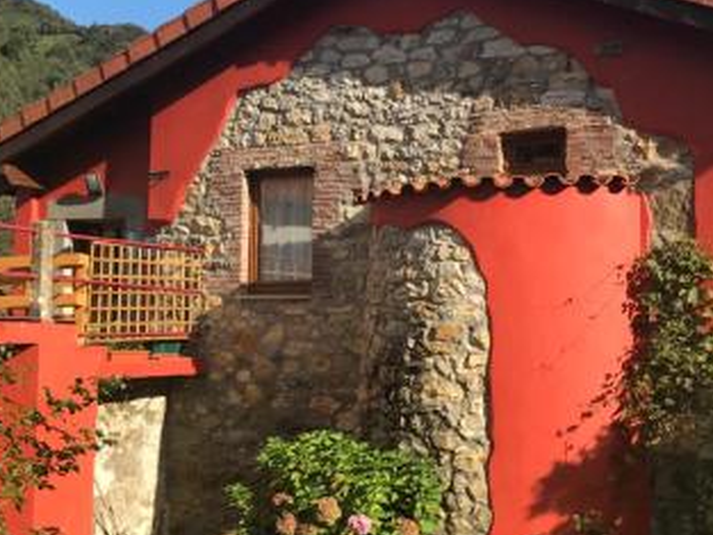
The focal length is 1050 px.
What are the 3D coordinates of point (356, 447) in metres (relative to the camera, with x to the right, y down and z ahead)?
(0.00, 1.42, 8.29)

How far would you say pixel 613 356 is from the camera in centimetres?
795

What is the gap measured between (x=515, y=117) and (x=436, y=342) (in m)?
2.31

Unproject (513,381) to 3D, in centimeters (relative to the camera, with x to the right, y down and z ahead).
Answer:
(119, 86, 789)

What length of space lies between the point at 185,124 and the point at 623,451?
564 centimetres

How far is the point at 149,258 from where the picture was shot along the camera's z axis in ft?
34.2

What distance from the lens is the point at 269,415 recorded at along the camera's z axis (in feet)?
32.8

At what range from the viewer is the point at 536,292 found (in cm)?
792

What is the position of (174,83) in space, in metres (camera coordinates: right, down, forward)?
(-1.89, -1.92, 11.04)

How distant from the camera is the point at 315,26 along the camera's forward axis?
10425 mm

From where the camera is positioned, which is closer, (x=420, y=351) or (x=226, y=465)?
(x=420, y=351)

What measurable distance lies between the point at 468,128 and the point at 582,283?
7.15 feet

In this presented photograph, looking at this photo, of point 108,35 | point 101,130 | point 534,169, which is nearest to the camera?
point 534,169

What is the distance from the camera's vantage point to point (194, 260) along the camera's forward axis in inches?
419

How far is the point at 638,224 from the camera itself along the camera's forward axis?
27.3 ft

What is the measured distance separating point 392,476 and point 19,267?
397 centimetres

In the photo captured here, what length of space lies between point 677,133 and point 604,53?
0.97m

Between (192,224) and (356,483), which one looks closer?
(356,483)

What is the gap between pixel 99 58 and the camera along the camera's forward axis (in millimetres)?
38833

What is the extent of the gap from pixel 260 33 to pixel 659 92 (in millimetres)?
4176

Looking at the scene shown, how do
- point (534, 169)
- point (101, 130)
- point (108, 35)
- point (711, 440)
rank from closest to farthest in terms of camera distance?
point (711, 440) → point (534, 169) → point (101, 130) → point (108, 35)

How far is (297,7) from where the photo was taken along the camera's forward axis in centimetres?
1056
